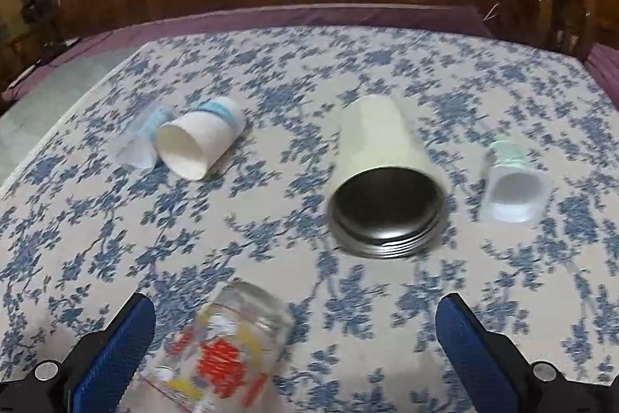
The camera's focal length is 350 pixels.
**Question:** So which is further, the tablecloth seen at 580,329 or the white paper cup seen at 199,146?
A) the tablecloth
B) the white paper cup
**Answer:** B)

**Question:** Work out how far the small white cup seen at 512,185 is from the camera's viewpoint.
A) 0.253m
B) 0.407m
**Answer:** A)

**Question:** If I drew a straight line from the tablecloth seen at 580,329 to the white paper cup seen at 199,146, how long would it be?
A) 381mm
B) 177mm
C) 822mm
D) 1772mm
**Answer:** A)

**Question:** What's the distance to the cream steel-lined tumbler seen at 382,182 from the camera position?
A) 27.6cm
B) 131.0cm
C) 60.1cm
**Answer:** A)

